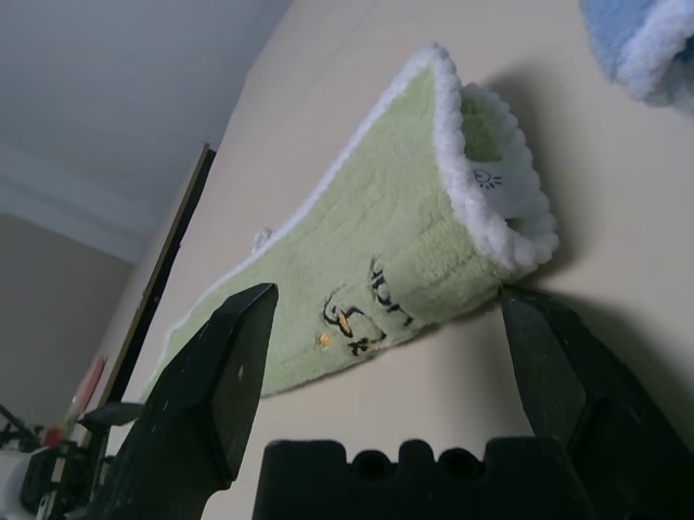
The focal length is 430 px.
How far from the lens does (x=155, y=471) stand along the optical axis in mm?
68

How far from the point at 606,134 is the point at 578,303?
5.4 centimetres

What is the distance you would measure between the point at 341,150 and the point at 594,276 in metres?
0.226

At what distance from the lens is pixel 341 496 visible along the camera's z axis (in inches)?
2.39

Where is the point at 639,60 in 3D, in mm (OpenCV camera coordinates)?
(58, -40, 82)

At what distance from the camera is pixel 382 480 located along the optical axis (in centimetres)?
6.5

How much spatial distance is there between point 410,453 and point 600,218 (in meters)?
0.088

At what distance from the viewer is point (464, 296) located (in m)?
0.137

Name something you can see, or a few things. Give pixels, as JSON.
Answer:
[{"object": "towel", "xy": [358, 272]}]

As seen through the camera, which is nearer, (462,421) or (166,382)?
(166,382)

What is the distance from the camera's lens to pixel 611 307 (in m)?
0.104

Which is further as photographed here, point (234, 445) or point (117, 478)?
point (234, 445)

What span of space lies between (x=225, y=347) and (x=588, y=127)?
0.126 m

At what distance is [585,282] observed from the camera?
11.2 centimetres

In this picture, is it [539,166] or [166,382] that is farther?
[539,166]

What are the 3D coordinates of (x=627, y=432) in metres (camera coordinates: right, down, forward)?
(0.049, 0.028, 0.073)

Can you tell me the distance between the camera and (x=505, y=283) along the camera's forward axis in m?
0.131

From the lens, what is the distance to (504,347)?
128mm
